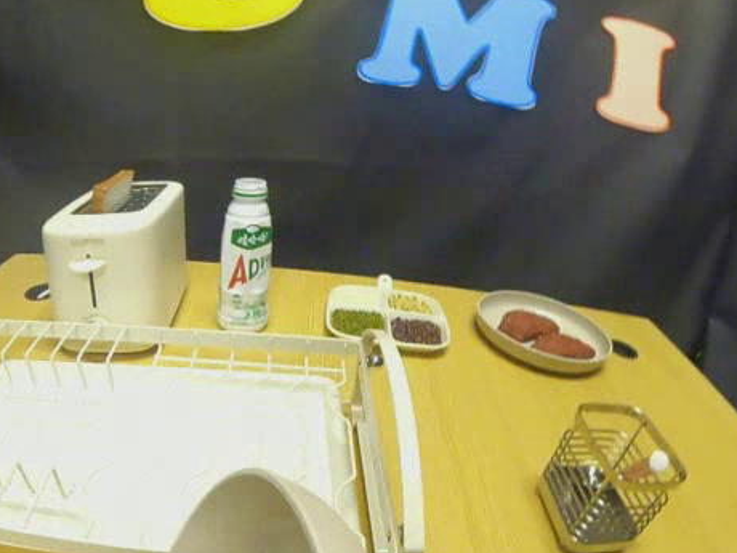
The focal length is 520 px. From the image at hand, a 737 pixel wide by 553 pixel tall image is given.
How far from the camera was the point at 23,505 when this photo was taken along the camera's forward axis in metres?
0.291

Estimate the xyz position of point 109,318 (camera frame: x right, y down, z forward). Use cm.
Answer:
(-25.8, 3.5, 48.2)

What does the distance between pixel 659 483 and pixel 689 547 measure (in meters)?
0.109

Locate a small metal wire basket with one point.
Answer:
[609,480]

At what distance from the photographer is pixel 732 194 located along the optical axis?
3.281ft

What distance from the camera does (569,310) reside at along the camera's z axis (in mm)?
760

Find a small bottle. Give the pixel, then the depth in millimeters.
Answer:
(247, 257), 541 millimeters

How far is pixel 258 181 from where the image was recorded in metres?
0.542

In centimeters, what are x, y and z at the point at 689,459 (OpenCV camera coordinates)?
(35.1, 20.5, 45.9)

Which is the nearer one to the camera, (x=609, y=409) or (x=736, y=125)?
(x=609, y=409)

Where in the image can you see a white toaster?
(116, 254)

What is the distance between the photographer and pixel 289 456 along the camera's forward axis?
0.391 metres

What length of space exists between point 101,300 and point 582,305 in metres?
0.926

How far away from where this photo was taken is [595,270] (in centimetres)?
103.9

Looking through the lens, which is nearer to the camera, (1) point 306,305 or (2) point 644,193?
(1) point 306,305

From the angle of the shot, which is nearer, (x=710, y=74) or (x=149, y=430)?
(x=149, y=430)

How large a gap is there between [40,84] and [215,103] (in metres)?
0.331

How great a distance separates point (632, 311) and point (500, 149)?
0.513m

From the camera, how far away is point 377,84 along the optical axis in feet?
2.832

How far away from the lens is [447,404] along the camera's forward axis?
53.1cm
